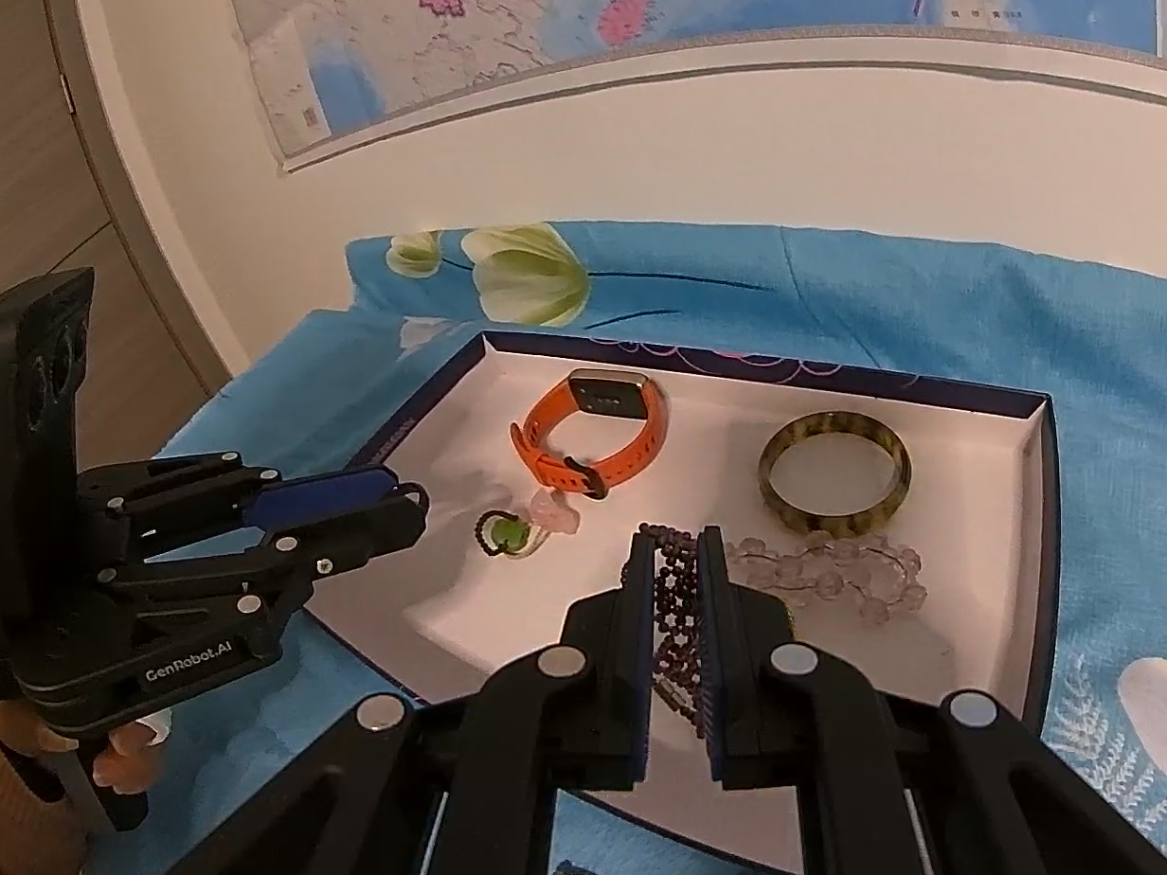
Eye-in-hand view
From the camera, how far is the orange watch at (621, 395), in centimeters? About 27.4 cm from the camera.
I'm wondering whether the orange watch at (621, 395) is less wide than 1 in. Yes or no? no
